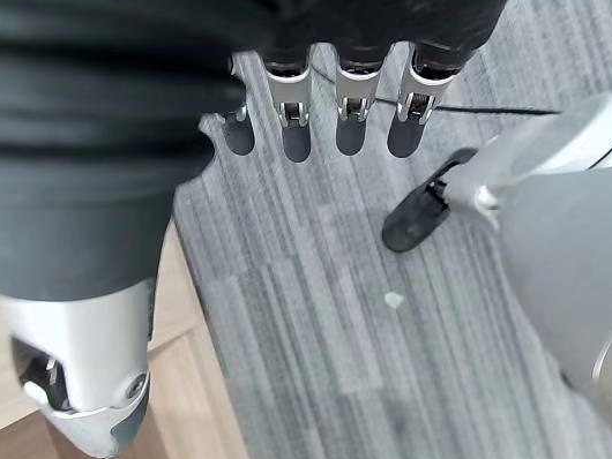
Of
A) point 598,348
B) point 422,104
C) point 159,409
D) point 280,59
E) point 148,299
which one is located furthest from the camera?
point 159,409

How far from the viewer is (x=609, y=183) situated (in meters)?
0.220

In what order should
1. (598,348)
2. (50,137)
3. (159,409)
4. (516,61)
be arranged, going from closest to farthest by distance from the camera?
(50,137), (598,348), (516,61), (159,409)

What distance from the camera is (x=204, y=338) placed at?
2.108 feet

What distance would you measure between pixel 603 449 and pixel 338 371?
0.411 m

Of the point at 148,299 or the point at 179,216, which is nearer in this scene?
the point at 148,299

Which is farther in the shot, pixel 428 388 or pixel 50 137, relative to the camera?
pixel 428 388

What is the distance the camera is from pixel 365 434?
0.645 metres

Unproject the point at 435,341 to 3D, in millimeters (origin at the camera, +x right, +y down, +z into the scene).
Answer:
(209, 183, 614)

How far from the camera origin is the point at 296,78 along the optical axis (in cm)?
13.4

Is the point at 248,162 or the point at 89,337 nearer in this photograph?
the point at 89,337

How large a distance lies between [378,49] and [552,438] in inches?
28.38

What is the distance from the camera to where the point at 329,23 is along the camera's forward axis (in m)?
0.079

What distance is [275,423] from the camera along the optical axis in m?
0.670

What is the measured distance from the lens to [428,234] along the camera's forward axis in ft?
1.909

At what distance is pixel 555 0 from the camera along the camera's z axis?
54.6 cm

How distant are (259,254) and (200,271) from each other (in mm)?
120

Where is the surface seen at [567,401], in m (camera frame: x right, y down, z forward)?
(0.397, 0.264, 0.590)

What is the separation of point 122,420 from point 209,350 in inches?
23.93

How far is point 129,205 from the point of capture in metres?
0.049

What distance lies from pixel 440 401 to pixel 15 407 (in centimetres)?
58.5

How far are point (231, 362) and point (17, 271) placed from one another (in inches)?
26.77

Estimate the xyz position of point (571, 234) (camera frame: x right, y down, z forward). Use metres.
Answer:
(0.147, 0.003, 0.218)
